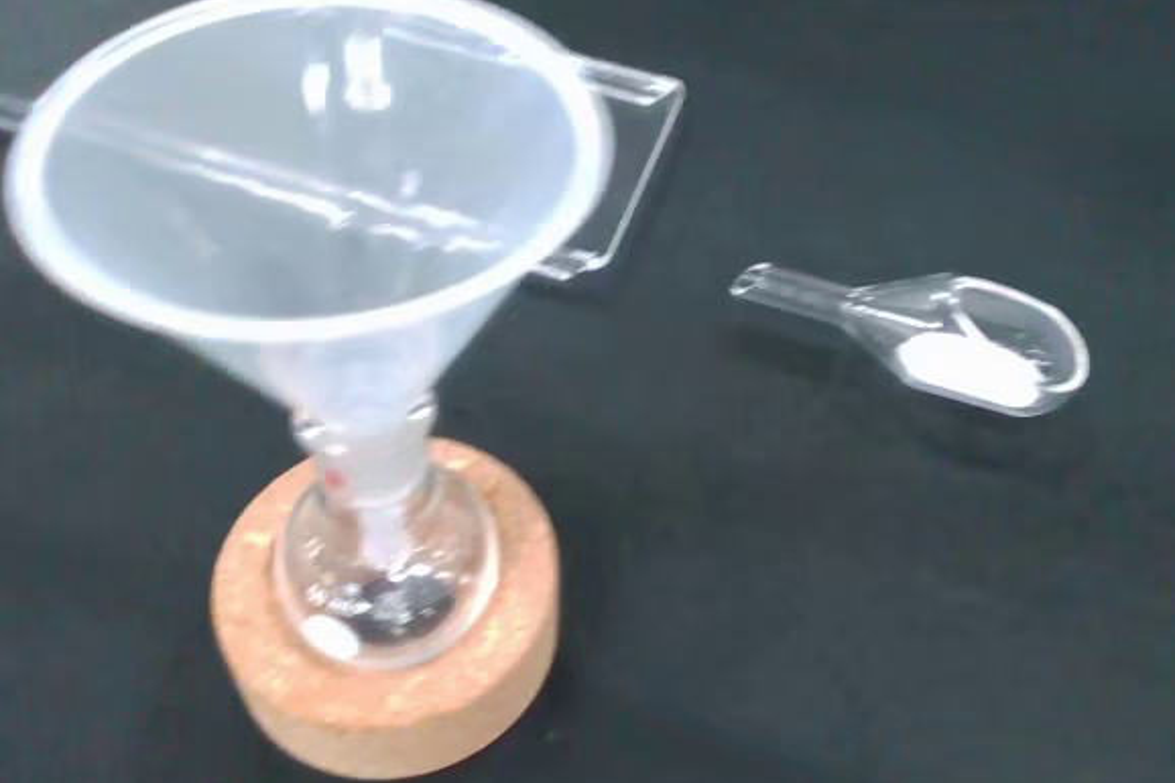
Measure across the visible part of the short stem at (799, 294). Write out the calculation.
Actual size ≈ 3.5 cm
Opposite edges: (738, 277), (844, 307)
Apparent size = √((844 - 738)² + (307 - 277)²) = 110 px
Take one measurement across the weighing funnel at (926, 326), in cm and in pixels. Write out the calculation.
Actual size ≈ 10.8 cm
Opposite edges: (743, 273), (1086, 374)
Apparent size = √((1086 - 743)² + (374 - 273)²) = 358 px
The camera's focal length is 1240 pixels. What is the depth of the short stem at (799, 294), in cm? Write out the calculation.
Depth = focal length × actual size / apparent size = 1240 × 3.5 / 110 = 39.5 cm
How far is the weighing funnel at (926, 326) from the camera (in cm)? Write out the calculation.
Depth = focal length × actual size / apparent size = 1240 × 10.8 / 358 = 37.4 cm
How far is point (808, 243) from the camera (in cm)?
40.8
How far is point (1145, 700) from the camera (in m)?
0.320
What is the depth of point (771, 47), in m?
0.468
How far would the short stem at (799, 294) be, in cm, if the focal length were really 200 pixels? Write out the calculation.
Depth = focal length × actual size / apparent size = 200 × 3.5 / 110 = 6.4 cm
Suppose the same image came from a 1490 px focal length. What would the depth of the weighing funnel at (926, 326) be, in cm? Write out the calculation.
Depth = focal length × actual size / apparent size = 1490 × 10.8 / 358 = 44.9 cm
